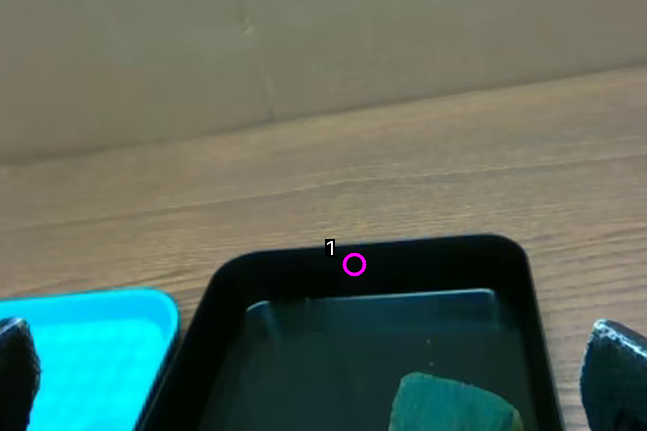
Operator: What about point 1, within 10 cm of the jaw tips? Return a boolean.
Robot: False
